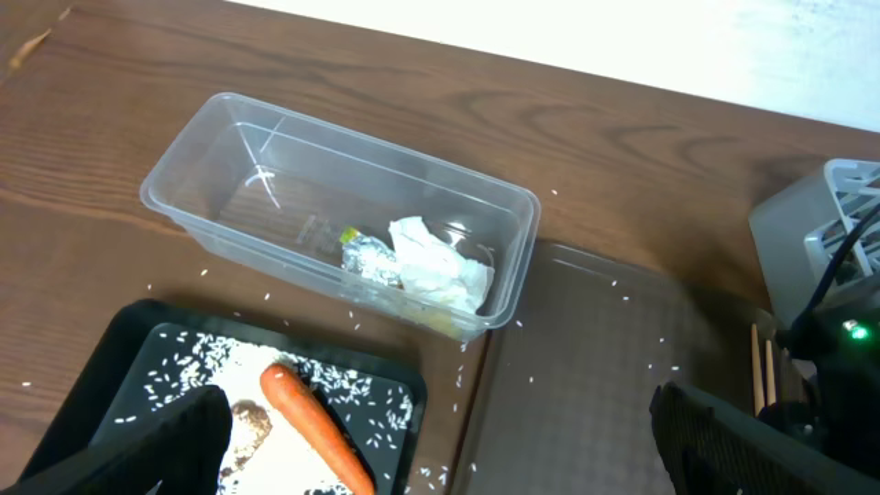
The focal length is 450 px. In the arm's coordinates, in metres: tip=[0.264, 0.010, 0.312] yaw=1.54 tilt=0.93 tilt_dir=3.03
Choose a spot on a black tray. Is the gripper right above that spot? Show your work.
Black tray: pixel (107, 398)
Where the gripper would land: (398, 457)
Offset right in the picture ~ -0.246 m
Offset up in the picture ~ 0.040 m
Picture right, in the arm's axes = (cos(yaw), sin(yaw)) = (cos(1.54), sin(1.54)) = (0.031, 1.000)
Picture up, in the arm's axes = (-sin(yaw), cos(yaw)) = (-1.000, 0.031)
Move = offset right * picture right + offset up * picture up = -0.246 * (0.031, 1.000) + 0.040 * (-1.000, 0.031) = (-0.048, -0.245) m
New position = tip + move = (0.264, 0.010) + (-0.048, -0.245) = (0.216, -0.235) m
Length of the move = sqrt((-0.048)**2 + (-0.245)**2) = 0.250 m
Lined up (within 0.02 m)? 0.250 >= 0.02, so no
